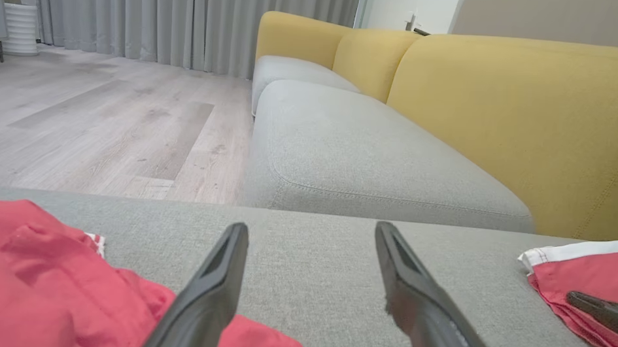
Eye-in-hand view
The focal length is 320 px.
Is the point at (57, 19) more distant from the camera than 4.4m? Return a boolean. false
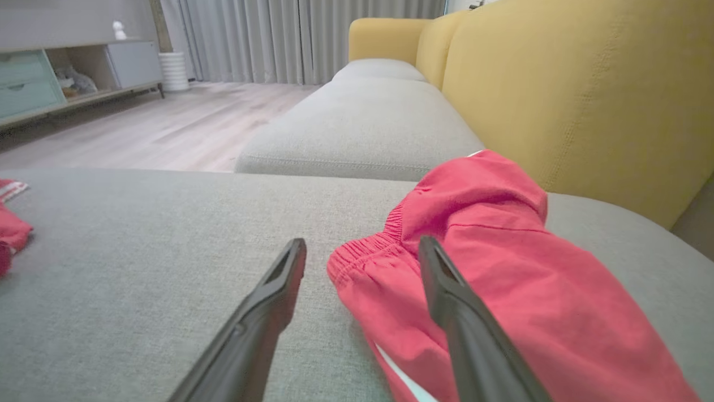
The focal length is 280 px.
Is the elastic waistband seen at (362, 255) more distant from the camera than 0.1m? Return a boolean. true
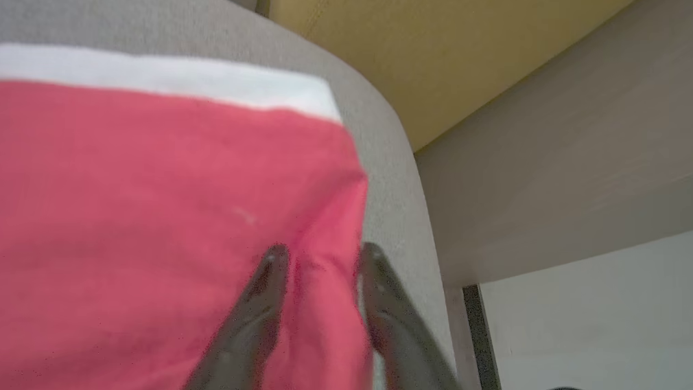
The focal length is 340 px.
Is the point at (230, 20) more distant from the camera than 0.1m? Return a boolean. true
